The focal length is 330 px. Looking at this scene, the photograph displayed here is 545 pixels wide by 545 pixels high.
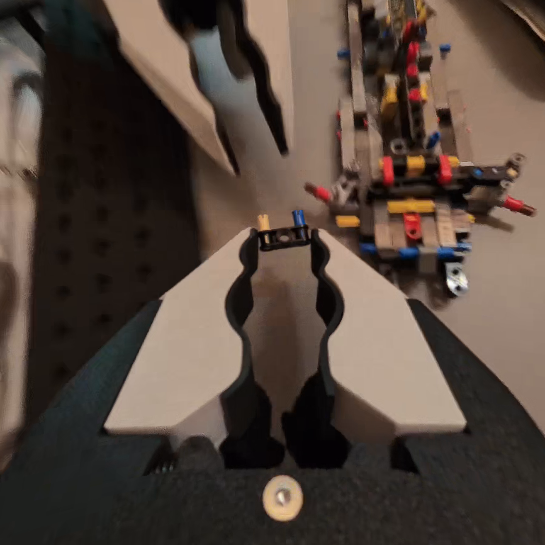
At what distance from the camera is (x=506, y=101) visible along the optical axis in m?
0.192

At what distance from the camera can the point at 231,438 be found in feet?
0.544

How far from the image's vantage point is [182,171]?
8.27 inches

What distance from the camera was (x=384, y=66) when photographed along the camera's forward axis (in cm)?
19.6

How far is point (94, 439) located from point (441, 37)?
0.280 m

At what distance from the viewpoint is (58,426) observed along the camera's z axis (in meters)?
0.066

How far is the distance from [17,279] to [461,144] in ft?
0.901

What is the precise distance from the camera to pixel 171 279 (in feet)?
0.590

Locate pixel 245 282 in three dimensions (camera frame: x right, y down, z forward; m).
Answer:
(-0.008, 0.003, 0.104)

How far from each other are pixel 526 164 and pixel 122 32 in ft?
0.682

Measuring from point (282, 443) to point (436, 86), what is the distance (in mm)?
218

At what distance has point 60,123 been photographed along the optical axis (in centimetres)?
22.5

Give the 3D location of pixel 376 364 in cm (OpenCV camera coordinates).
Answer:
(2.4, 2.1, 7.5)

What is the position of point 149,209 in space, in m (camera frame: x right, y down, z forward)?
(-0.069, -0.036, 0.194)

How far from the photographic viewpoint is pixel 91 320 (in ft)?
0.591

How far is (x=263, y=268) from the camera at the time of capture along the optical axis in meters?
0.191

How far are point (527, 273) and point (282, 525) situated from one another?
17.5 cm
